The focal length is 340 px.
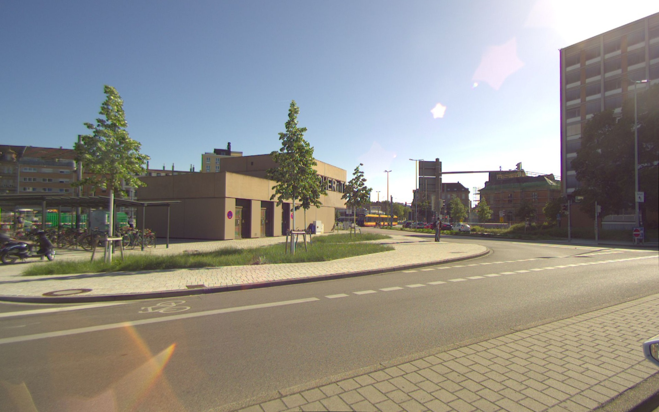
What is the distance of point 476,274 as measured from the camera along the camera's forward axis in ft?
29.0

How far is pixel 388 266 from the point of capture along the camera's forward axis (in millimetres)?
10188

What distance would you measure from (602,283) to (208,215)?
71.9ft

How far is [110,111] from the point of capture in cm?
1151

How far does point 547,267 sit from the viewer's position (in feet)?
32.6

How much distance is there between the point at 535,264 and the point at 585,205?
39.9m

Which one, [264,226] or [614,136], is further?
[614,136]

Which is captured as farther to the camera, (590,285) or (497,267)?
(497,267)

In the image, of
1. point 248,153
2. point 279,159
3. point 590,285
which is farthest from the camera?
point 248,153

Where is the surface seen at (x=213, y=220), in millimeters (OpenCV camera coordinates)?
(-8222, 781, 23458)

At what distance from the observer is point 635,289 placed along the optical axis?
675cm

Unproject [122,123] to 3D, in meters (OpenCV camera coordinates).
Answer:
(-7.20, -2.81, 11.62)

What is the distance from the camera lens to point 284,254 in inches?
478

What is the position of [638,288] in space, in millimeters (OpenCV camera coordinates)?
(6254, 1571, 6892)

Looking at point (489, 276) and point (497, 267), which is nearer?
point (489, 276)

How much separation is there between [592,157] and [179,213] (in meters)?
49.6

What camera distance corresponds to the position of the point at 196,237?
2367 cm

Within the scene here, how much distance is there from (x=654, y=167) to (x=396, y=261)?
148 feet

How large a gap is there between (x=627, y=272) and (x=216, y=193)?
21.7 meters

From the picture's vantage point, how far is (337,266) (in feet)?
31.6

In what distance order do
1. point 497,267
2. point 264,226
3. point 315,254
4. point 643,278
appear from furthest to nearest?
point 264,226, point 315,254, point 497,267, point 643,278

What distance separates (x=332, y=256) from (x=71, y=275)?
791 cm

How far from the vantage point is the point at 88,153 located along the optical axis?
37.0 feet
